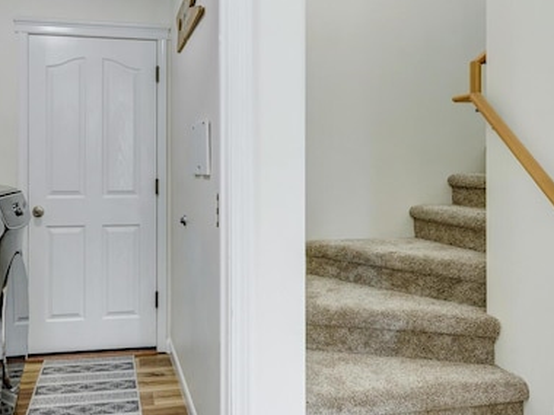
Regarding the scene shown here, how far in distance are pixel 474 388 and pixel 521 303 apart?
35 centimetres

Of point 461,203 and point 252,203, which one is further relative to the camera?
point 461,203

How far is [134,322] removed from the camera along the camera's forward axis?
12.1ft

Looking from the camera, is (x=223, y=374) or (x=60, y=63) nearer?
(x=223, y=374)

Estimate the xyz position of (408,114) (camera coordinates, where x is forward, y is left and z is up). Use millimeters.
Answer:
(3242, -753, 542)

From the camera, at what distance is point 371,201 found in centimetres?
319

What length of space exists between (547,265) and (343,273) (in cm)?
101

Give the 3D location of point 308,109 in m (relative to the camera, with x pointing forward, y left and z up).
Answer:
(3.07, -0.17, 0.54)

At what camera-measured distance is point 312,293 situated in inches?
98.7

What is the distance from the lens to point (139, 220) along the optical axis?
3647 mm

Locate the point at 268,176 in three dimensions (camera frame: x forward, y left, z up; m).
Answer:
(1.36, 0.02, 0.08)

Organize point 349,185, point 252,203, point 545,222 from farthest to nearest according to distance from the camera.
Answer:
point 349,185, point 545,222, point 252,203

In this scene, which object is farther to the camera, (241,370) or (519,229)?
(519,229)

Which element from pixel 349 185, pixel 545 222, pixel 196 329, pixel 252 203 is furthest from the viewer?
pixel 349 185

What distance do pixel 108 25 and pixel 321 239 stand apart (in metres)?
1.93

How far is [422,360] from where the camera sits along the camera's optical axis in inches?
89.4

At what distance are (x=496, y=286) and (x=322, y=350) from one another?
722 millimetres

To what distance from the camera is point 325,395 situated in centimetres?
192

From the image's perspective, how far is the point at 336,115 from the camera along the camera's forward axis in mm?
3128

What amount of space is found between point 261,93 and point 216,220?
2.41ft

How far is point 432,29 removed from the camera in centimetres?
325

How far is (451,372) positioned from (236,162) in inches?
50.6

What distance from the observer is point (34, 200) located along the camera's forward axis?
3411 mm
